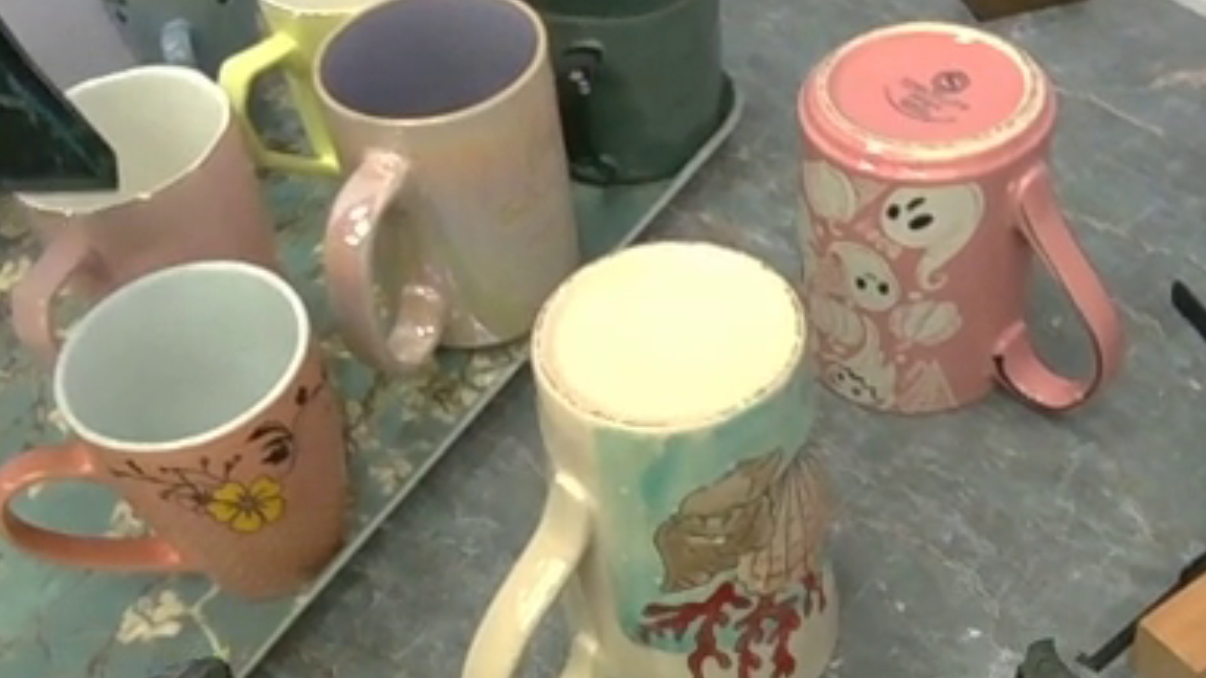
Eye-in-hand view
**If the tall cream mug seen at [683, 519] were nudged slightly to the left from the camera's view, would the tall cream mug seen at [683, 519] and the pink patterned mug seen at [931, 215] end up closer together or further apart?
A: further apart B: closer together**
A: further apart

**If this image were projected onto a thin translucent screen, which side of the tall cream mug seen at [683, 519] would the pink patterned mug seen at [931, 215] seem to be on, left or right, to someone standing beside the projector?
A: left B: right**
B: right

